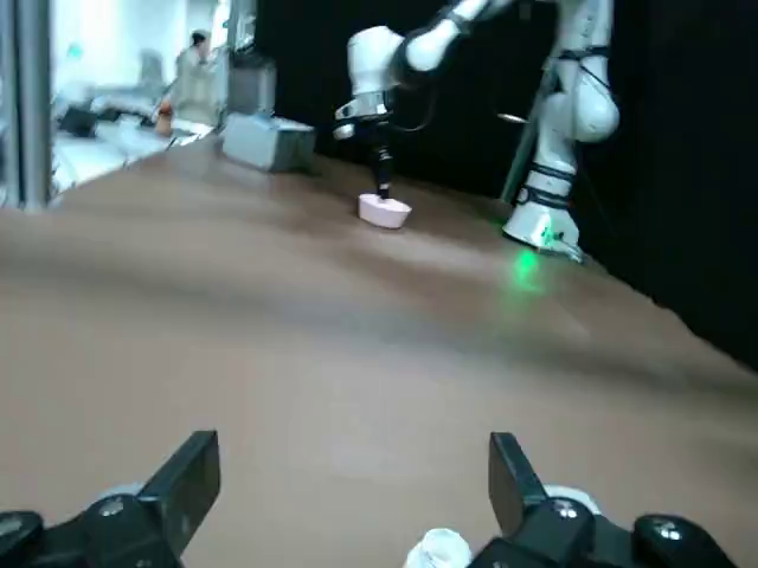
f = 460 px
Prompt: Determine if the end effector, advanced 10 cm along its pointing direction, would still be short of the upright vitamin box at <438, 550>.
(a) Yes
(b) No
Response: b

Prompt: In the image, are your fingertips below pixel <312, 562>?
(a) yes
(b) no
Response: b

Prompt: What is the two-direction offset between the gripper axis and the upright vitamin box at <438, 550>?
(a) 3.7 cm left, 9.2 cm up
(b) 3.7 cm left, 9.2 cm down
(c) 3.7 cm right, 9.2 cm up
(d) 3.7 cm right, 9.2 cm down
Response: d

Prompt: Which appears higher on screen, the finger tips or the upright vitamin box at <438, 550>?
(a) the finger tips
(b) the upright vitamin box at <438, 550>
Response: a

